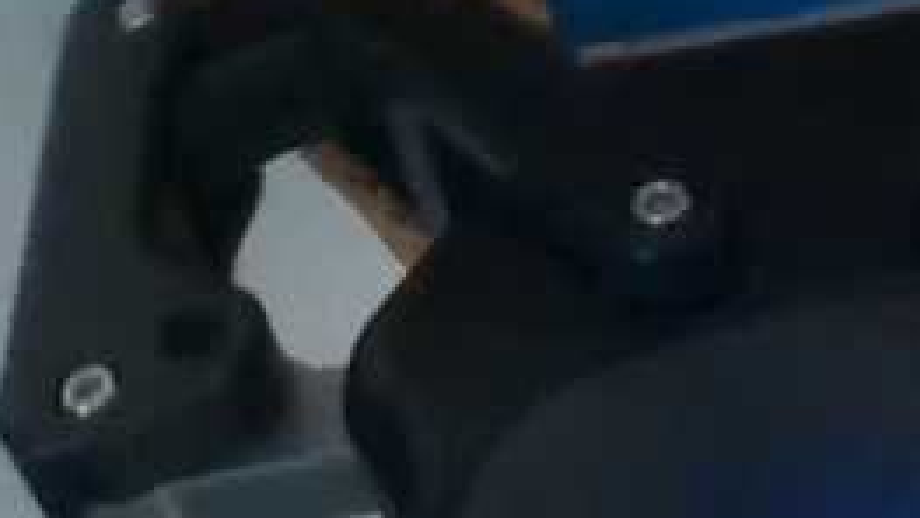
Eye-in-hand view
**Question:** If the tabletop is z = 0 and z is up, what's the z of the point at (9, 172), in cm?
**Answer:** It's 0.0 cm up.

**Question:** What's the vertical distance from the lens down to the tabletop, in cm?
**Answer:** The camera is at 25.0 cm.

